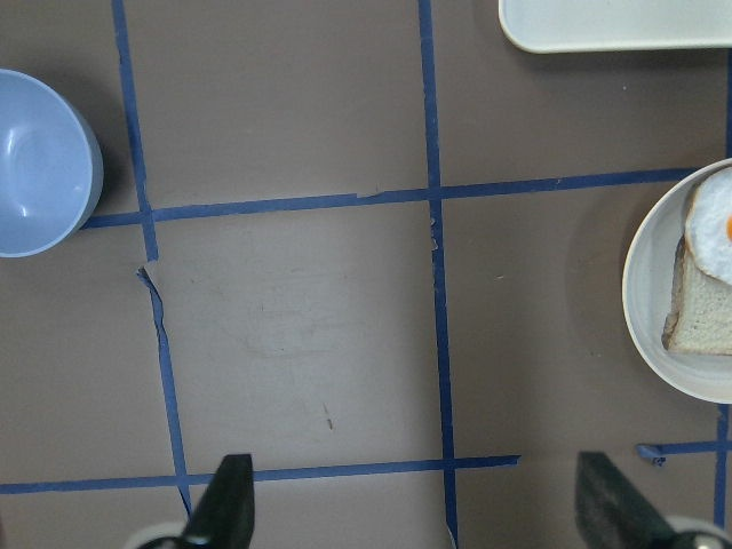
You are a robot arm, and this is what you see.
### How far is it, along the gripper's heading, from the fingertips to the plate located at (646, 286)? Report lengths in centimetres. Just the number.
28.5

### Does the plate located at (646, 286) lie on the left-hand or right-hand side of the gripper?
right

### Relative to the claw's center line in the wrist camera, how far up or down is the plate located at (646, 286)? Report lengths in centimetres.
1.7 up

